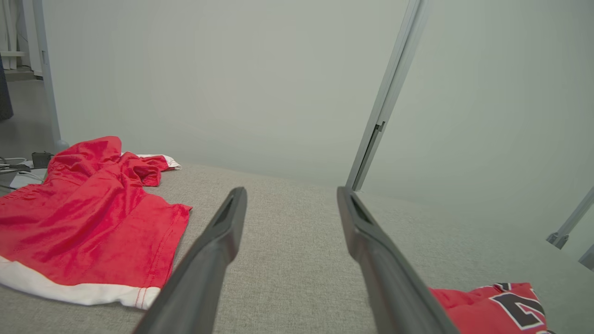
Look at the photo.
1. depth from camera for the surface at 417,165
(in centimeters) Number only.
82.3
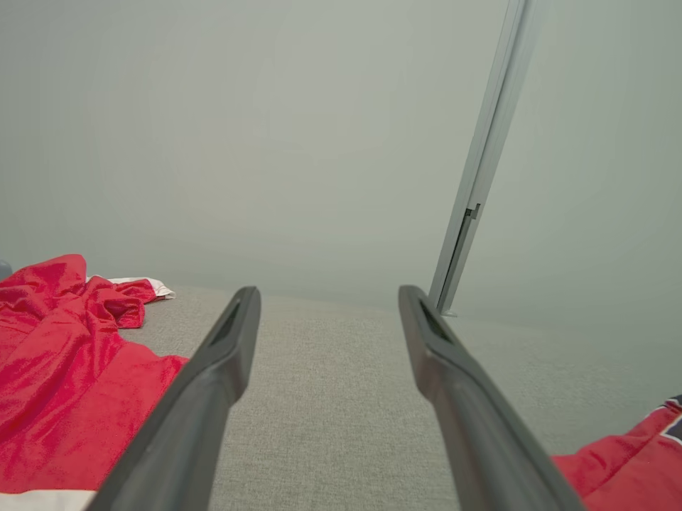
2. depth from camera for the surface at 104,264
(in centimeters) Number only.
73.8
